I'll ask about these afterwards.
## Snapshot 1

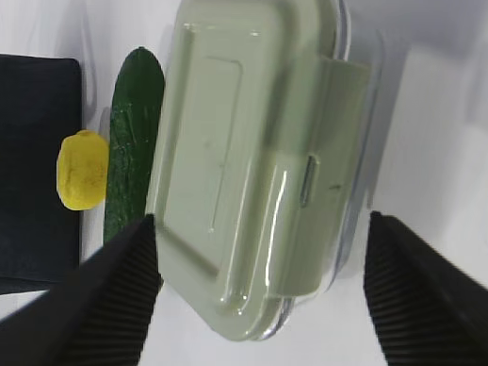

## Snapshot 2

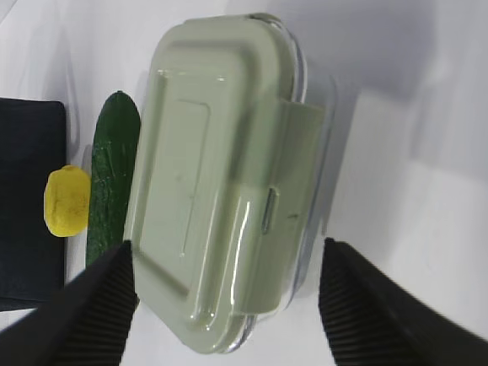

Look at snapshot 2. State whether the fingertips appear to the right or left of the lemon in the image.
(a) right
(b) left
a
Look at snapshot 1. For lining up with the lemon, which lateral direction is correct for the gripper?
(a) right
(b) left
b
